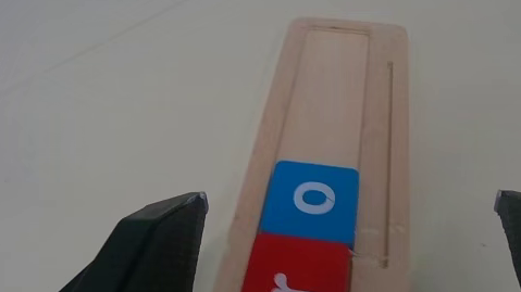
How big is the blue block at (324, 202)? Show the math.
Real size ~ 3.0 cm
Edge pixels: (267, 193), (356, 208)
Size in pixels = sqrt((356 - 267)**2 + (208 - 193)**2) = 90 px
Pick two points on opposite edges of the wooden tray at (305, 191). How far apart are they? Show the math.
Real size ~ 6.0 cm
Edge pixels: (243, 184), (408, 203)
Size in pixels = sqrt((408 - 243)**2 + (203 - 184)**2) = 166 px
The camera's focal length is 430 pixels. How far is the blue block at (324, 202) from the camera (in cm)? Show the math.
Distance from the camera = focal length * real size / size in pixels = 430 * 3.0 / 90 = 14.3 cm
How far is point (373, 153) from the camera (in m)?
0.165
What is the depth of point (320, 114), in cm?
18.0
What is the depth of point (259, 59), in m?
0.219
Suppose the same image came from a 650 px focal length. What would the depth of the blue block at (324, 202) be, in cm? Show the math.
Distance from the camera = focal length * real size / size in pixels = 650 * 3.0 / 90 = 21.7 cm
